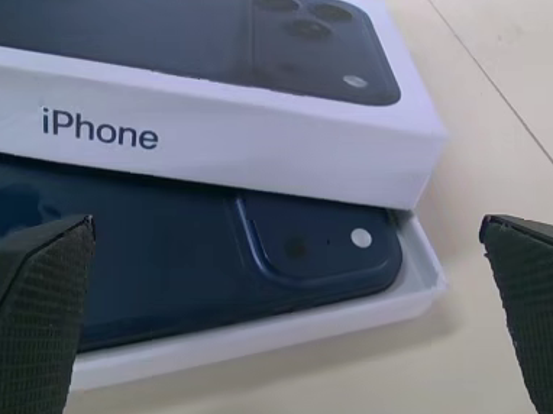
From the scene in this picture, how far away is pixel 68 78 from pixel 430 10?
0.178m

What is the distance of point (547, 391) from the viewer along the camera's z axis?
0.272 feet

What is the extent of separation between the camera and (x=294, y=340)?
0.150m

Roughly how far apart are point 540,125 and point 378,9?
0.263 ft

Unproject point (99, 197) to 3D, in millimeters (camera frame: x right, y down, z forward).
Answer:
(-47, -3, 149)

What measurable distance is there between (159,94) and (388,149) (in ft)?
0.208

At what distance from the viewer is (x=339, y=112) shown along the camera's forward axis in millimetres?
147

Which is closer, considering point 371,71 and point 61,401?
point 61,401

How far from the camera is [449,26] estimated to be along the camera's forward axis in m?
0.251

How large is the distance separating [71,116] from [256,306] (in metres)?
0.067

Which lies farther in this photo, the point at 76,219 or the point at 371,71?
the point at 371,71

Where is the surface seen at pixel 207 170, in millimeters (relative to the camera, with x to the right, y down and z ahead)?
(-18, -10, 152)

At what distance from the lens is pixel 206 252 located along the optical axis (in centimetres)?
14.8

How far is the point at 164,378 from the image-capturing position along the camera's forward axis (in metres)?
0.138

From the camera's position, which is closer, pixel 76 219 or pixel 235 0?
pixel 76 219

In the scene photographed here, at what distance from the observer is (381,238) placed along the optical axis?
16.4cm

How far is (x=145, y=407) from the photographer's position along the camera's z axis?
0.436 ft

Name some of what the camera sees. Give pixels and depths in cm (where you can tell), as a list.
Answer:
- phone (145, 248)
- white box (420, 285): 16.7 cm
